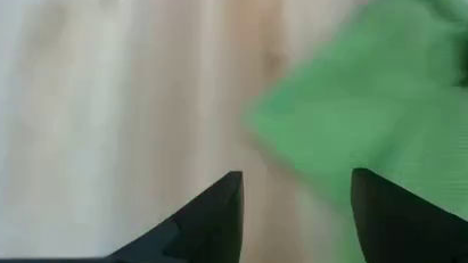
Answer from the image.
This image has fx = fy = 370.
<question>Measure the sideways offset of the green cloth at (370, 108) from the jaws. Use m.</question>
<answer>0.043 meters right, roughly.</answer>
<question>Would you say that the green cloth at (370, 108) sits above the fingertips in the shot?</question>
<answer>Yes.</answer>
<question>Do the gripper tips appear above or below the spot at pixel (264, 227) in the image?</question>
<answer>The gripper tips appear above the spot at pixel (264, 227) in the image.</answer>
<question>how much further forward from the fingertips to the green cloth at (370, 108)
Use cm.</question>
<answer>7.7 centimeters from the fingertips.</answer>
